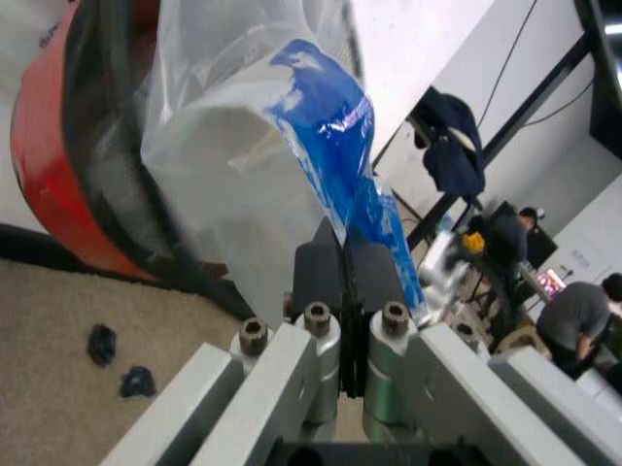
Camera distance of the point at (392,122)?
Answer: 70.9cm.
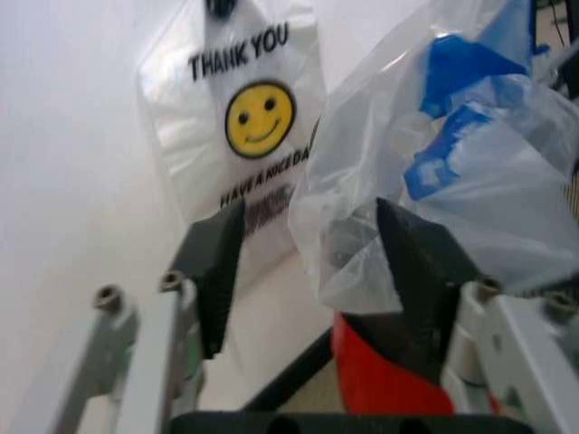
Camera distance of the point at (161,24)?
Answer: 40.0cm.
